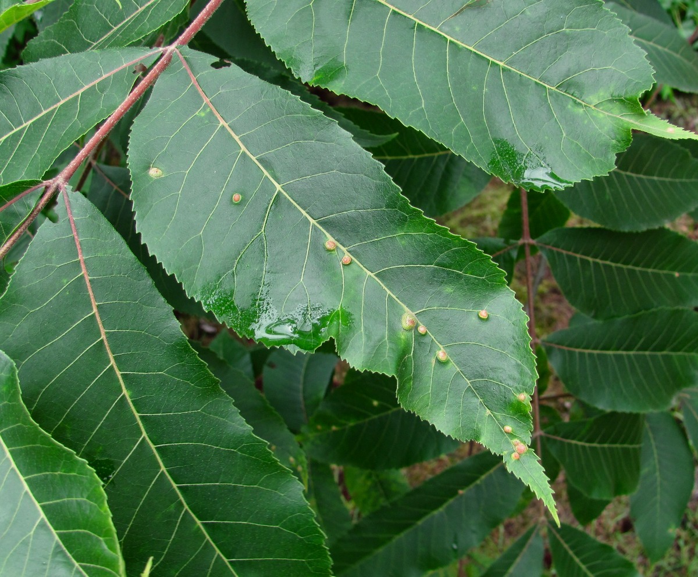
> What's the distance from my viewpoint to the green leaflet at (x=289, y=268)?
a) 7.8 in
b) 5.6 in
a
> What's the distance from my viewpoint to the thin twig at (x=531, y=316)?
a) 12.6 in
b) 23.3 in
a
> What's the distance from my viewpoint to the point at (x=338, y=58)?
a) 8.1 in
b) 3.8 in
a
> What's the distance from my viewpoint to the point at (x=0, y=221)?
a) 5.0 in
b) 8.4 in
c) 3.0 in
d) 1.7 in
b
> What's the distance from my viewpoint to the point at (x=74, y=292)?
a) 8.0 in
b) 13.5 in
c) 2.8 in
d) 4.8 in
a
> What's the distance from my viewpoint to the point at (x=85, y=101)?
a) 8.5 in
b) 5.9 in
a
